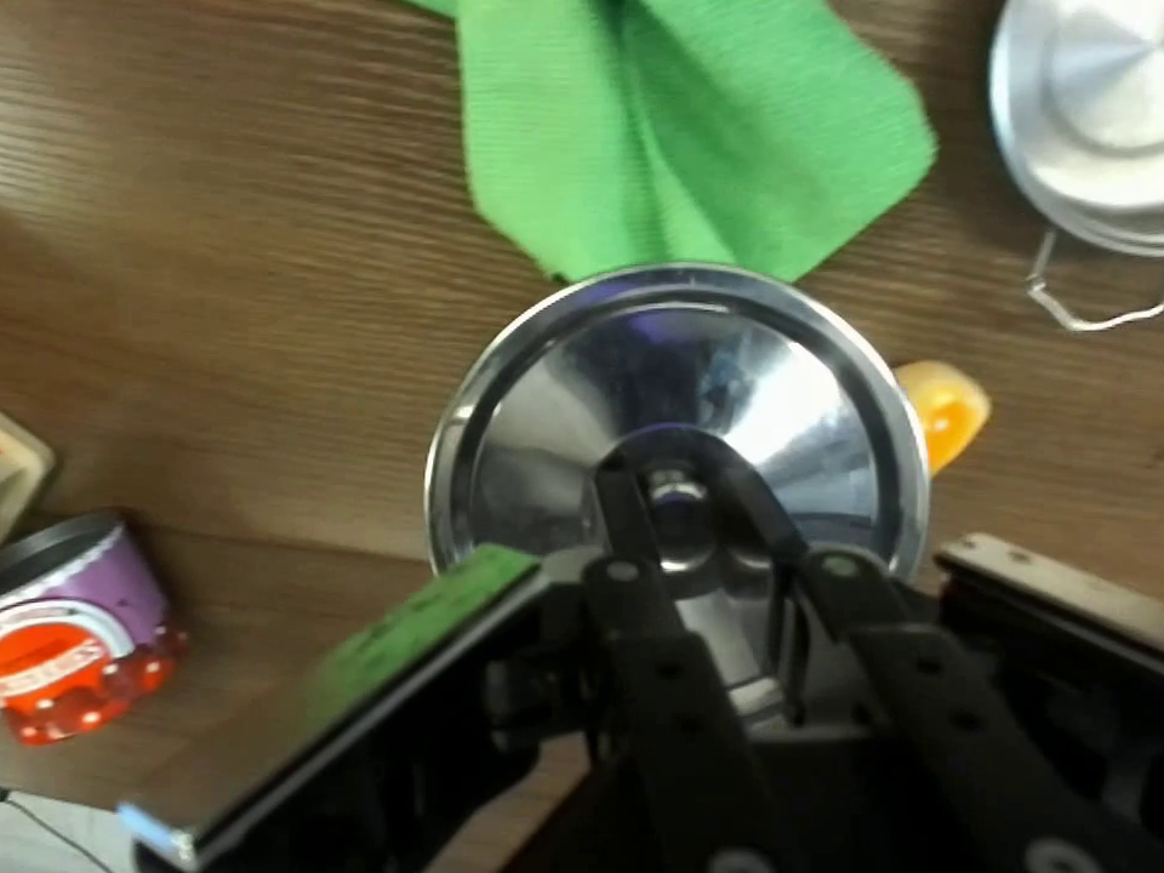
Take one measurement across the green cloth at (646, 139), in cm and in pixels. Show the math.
Real size ≈ 12.3 cm
Endpoints: (466, 139), (933, 139)
Apparent size = 933 − 466 = 467 px
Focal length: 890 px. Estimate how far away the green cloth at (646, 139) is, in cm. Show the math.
Distance = focal length × real size / apparent size = 890 × 12.3 / 467 = 23.4 cm
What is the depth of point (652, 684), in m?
0.093
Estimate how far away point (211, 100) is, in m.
0.271
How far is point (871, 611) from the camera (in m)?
0.114
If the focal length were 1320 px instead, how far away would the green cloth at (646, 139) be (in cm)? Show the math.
Distance = focal length × real size / apparent size = 1320 × 12.3 / 467 = 34.8 cm
